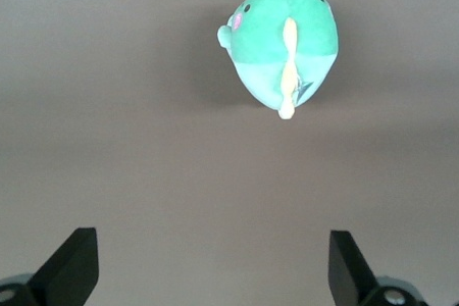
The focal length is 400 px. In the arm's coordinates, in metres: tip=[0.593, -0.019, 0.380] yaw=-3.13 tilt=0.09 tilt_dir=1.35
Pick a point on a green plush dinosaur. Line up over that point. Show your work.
Green plush dinosaur: pixel (279, 38)
Where the gripper would land: (237, 84)
Gap right in the picture ≈ 0.042 m
Gap up in the picture ≈ 0.072 m
Picture right, in the arm's axes = (cos(yaw), sin(yaw)) = (cos(-3.13), sin(-3.13)) = (-1.000, -0.012)
Picture up, in the arm's axes = (-sin(yaw), cos(yaw)) = (0.012, -1.000)
Move = gap right × picture right + gap up × picture up = 0.042 × (-1.000, -0.012) + 0.072 × (0.012, -1.000) = (-0.041, -0.073) m
New position = tip + move = (0.593, -0.019) + (-0.041, -0.073) = (0.552, -0.092) m
Distance to move = √((-0.041)² + (-0.073)²) = 0.084 m
Already lined up (within 0.02 m)? 0.084 ≥ 0.02, so no
